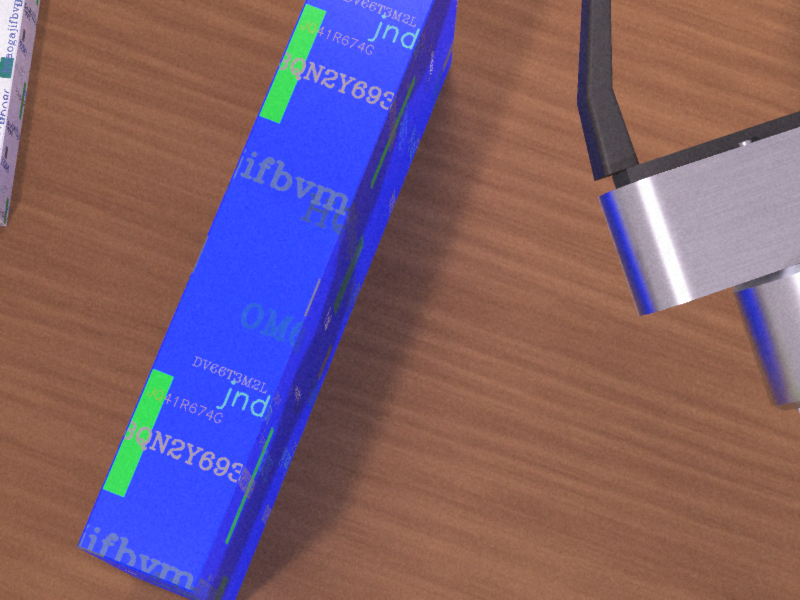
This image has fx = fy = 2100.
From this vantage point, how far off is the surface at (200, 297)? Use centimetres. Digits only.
88.0
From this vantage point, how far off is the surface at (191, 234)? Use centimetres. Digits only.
108.8
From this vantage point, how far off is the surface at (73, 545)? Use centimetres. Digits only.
105.7
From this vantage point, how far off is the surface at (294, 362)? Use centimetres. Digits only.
90.3
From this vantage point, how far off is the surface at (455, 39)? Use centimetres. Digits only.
110.9
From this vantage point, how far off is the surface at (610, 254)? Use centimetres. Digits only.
108.7
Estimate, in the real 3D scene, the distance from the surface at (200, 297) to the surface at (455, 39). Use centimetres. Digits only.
28.9
